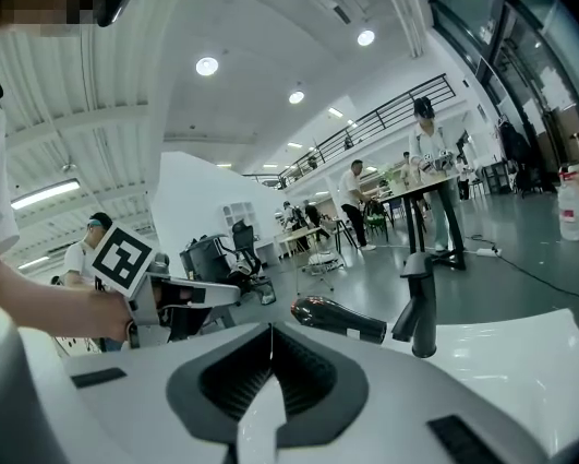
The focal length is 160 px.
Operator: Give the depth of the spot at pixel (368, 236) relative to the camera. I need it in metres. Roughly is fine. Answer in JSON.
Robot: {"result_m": 3.8}
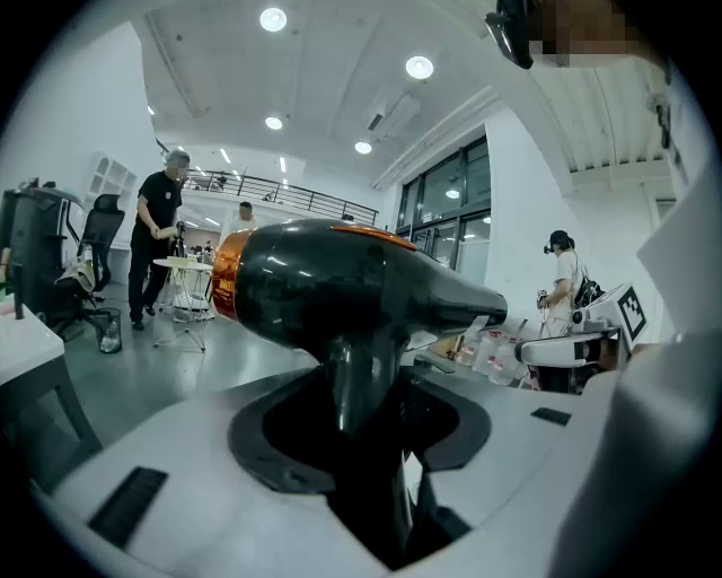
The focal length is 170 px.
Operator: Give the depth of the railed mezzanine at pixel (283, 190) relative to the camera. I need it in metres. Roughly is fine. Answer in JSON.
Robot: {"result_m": 5.4}
